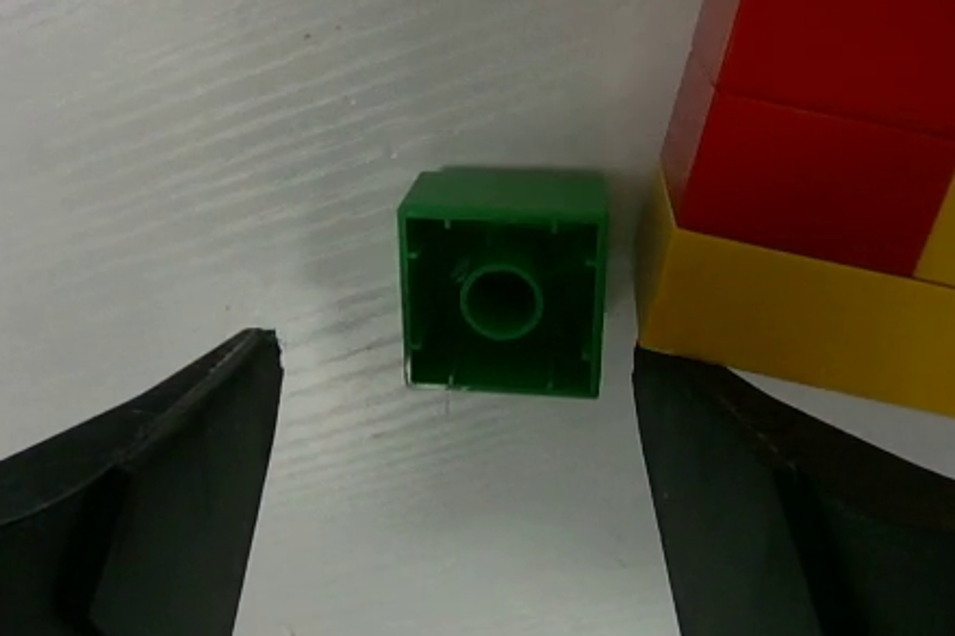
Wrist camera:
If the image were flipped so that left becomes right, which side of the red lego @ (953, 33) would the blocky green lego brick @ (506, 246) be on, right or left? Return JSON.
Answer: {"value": "right"}
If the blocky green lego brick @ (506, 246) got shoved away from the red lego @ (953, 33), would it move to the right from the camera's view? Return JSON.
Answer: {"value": "no"}
